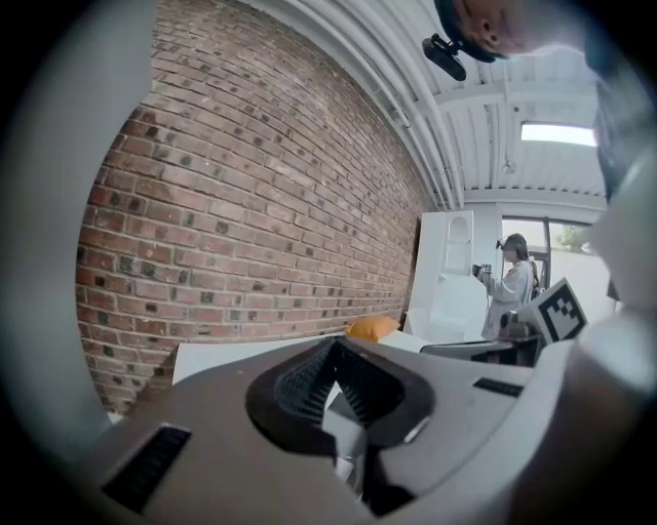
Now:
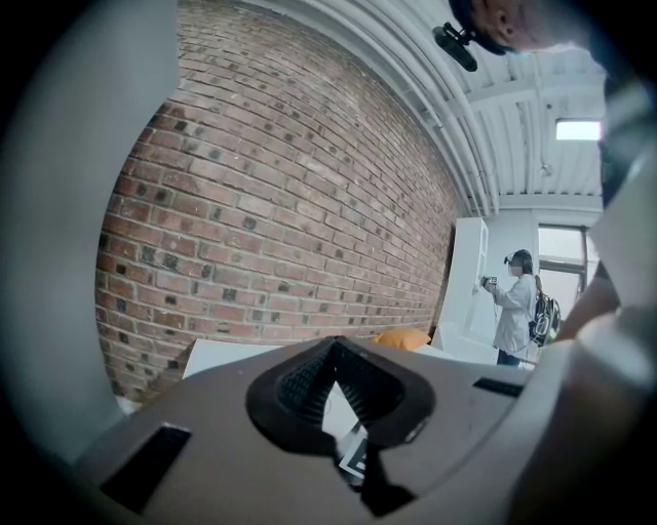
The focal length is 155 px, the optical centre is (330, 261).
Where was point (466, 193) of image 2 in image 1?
[432, 188]
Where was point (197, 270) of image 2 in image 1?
[174, 276]
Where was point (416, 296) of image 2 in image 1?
[385, 287]
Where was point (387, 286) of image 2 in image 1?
[356, 279]
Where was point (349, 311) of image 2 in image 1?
[322, 304]
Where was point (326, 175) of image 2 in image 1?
[295, 178]
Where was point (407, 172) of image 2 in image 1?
[373, 171]
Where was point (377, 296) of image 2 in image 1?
[347, 289]
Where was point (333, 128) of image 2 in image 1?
[301, 131]
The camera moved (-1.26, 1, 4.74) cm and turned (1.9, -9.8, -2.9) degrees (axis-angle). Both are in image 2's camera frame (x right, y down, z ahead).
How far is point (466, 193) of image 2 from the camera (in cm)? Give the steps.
Same point in image 1: (432, 188)
Lens distortion: too large to triangulate
Estimated depth ≈ 174.7 cm
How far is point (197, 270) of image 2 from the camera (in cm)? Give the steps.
Same point in image 1: (174, 276)
Lens distortion: too large to triangulate
Estimated depth ≈ 37.9 cm
